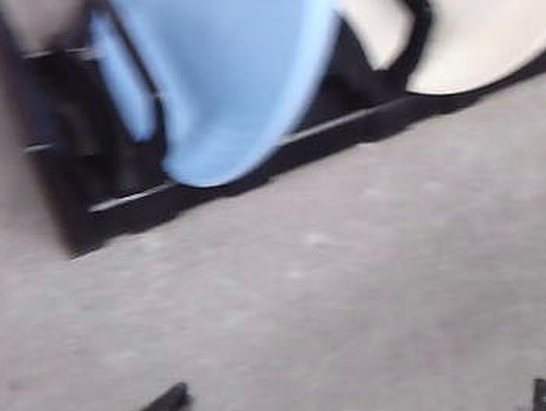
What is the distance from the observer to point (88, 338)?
1.072 ft

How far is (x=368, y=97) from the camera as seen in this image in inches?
14.92

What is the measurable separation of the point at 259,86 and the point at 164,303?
109 mm

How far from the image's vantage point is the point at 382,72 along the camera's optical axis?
0.387m

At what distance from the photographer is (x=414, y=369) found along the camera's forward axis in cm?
31.7

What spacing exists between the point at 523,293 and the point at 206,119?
17.7 cm

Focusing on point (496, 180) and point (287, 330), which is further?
point (496, 180)

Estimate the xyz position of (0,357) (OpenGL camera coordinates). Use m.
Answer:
(-0.116, -0.065, -0.321)

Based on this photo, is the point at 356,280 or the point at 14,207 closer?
the point at 356,280

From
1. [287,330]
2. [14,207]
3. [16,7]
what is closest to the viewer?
[287,330]

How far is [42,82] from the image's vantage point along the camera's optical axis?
38.7 cm

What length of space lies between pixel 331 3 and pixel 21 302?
0.195 m

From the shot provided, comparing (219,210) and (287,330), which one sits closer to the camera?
(287,330)

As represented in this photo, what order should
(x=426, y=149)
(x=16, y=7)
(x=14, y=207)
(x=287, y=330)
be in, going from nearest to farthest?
1. (x=287, y=330)
2. (x=14, y=207)
3. (x=426, y=149)
4. (x=16, y=7)

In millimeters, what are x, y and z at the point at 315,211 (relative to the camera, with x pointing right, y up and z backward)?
(22, -3, -365)

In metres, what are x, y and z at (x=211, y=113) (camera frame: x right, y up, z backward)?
(-0.029, 0.045, -0.352)

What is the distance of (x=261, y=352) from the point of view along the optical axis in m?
0.323

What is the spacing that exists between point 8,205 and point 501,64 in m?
0.250

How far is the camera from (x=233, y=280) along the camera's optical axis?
0.343m

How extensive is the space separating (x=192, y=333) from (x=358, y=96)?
15.4cm

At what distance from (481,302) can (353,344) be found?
6.7 centimetres

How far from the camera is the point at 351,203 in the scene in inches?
14.47

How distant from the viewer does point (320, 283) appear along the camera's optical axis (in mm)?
342
